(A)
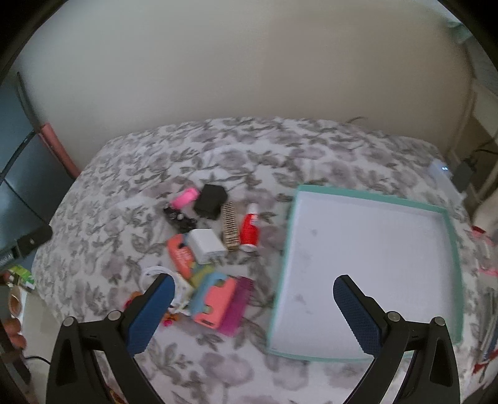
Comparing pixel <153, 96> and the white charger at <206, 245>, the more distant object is pixel <153, 96>.
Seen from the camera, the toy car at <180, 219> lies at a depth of 27.9cm.
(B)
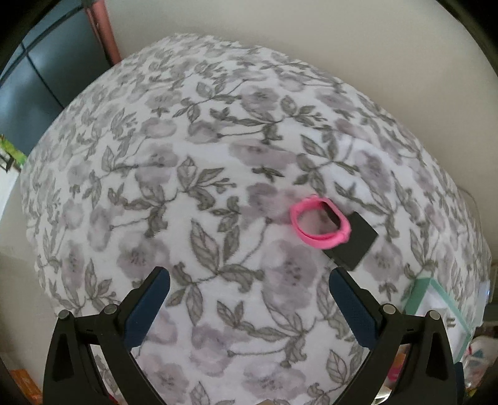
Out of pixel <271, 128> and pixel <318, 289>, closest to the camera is pixel <318, 289>.
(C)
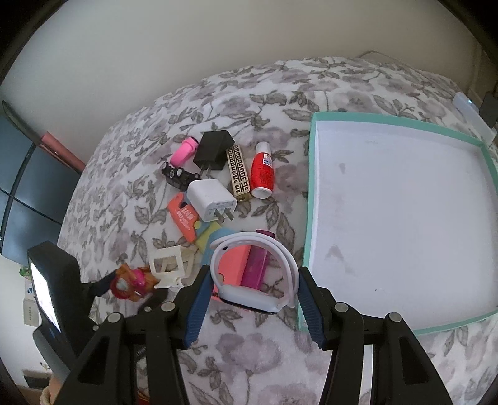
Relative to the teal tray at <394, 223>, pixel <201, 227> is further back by 5.5cm.
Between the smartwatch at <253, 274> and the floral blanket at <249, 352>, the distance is 8.1cm.
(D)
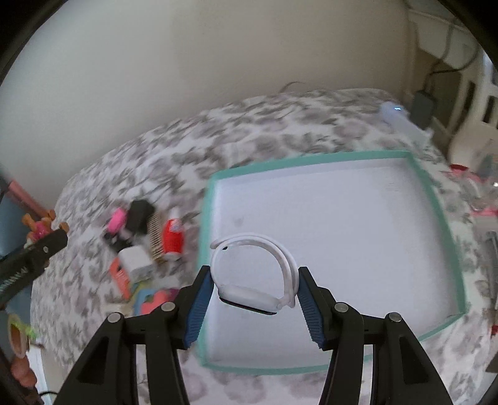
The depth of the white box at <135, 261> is 21.0cm.
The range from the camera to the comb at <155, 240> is 24.2cm.
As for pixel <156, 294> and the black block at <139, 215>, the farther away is the black block at <139, 215>.
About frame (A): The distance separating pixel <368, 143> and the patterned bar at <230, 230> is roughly 36.6cm.
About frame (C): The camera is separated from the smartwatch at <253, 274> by 17.8cm.
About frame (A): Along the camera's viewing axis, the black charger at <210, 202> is 29.6cm out.
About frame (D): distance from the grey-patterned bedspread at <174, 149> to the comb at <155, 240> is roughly 21.1cm
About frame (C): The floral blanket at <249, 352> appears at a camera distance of 15.6cm.
